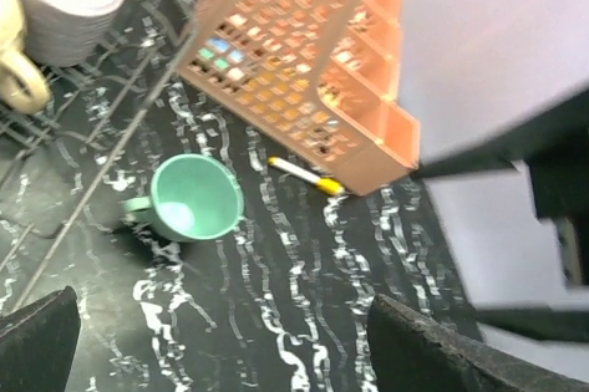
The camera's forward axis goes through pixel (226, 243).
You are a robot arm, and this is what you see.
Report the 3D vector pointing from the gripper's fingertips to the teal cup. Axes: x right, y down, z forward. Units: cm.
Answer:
(-3.1, -6.2, 35.6)
